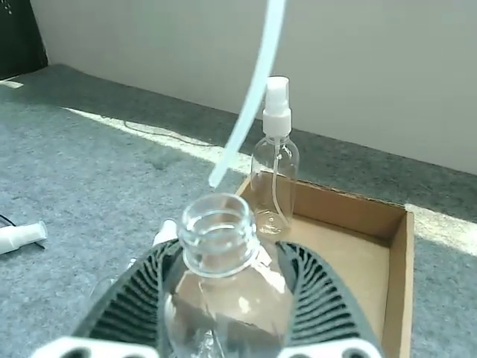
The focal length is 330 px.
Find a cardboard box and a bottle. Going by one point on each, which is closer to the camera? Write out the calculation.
Cardboard box: pixel (363, 235), depth ~ 32.3 cm
Bottle: pixel (276, 156), depth ~ 27.4 cm
Compare the depths: 27.4 < 32.3
Closer to the camera: bottle
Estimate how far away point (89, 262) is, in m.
0.29
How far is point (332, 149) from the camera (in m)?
0.45
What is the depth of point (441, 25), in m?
0.35
